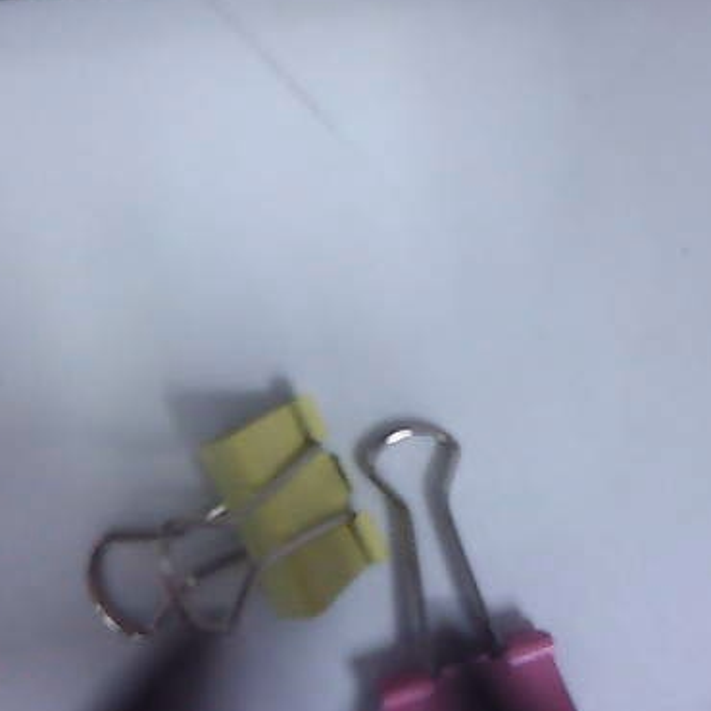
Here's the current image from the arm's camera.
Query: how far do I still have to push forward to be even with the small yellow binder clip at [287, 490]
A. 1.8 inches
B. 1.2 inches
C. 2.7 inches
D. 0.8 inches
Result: D
